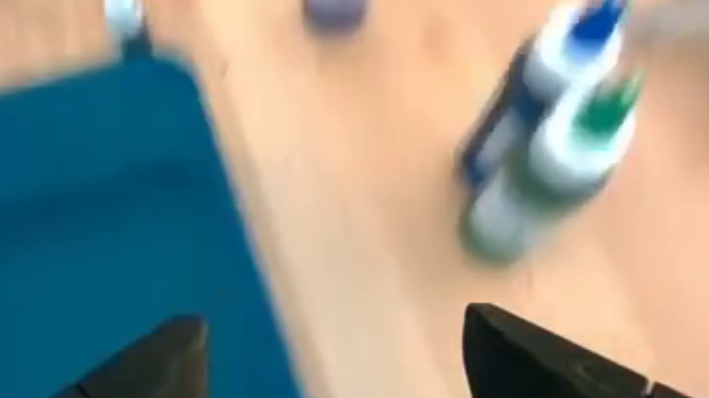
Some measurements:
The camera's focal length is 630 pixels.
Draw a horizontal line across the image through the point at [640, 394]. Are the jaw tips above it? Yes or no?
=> Yes.
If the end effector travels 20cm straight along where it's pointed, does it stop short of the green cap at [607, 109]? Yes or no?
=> no
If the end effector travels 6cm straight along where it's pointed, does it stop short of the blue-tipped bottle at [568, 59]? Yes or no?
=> yes
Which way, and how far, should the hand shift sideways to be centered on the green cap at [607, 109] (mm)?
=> Just about 96mm to the right.
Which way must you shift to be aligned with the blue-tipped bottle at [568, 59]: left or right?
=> Pretty sure it's right.
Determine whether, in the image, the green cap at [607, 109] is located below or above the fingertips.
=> The green cap at [607, 109] appears above the fingertips in the image.
